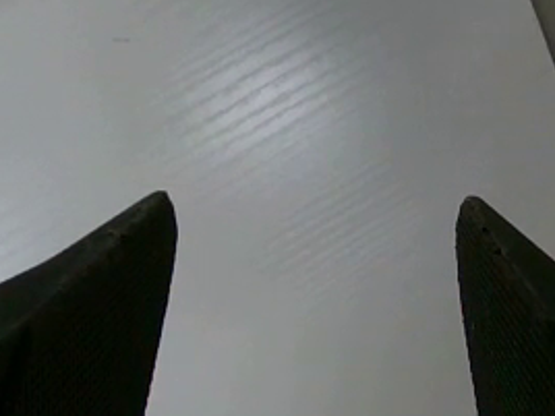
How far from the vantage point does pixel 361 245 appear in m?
0.286

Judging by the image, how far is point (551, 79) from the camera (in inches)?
11.21

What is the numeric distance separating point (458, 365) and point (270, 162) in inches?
4.94

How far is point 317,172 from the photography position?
268 millimetres

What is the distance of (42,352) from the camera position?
9.0 cm

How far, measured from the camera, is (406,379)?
32.0 centimetres

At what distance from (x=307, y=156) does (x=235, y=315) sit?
6.0 cm

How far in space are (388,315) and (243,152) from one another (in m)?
0.090

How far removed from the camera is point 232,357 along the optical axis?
0.288 m

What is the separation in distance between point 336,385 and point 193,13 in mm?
151

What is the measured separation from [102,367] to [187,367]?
6.91 inches

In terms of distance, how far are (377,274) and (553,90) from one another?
0.304ft

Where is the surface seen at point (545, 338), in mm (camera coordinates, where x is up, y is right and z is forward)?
(-13, 28, 84)

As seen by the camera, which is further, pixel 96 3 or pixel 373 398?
pixel 373 398

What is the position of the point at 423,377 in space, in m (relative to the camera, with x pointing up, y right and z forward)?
(-0.066, 0.057, 0.323)

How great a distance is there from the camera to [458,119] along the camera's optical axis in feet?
0.912

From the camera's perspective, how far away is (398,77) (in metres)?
0.263

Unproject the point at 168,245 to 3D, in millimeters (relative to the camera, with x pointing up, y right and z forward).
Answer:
(-6, -19, 149)

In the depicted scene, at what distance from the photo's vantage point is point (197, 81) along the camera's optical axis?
0.792 ft
